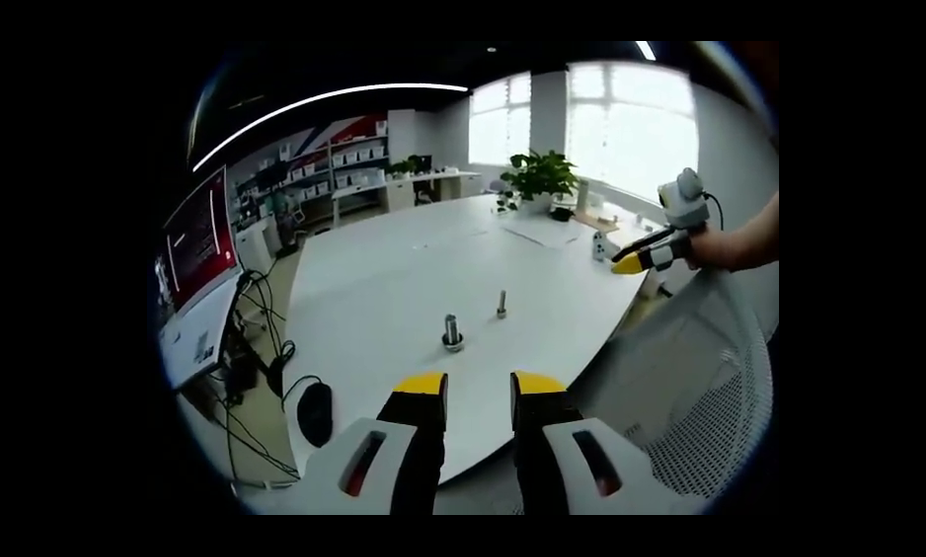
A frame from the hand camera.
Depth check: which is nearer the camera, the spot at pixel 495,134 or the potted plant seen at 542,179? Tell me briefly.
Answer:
I'd say the potted plant seen at 542,179.
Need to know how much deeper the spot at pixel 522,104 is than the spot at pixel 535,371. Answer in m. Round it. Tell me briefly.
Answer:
The gap is 2.3 meters.
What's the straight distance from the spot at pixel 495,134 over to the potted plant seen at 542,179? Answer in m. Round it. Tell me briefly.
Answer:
Somewhere around 3.4 meters.
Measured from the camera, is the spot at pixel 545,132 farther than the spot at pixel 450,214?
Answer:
yes
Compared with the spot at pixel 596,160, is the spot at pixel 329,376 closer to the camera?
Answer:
yes
